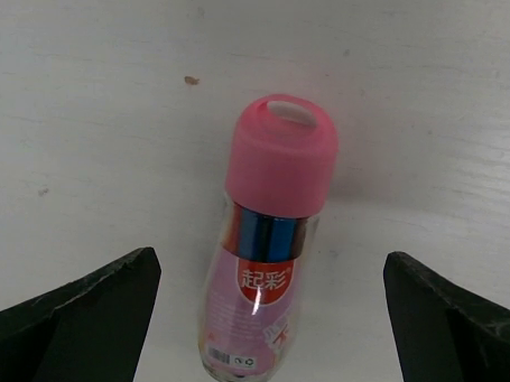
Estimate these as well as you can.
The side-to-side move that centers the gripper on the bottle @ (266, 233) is 0.1in left.
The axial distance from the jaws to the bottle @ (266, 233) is 0.9in.
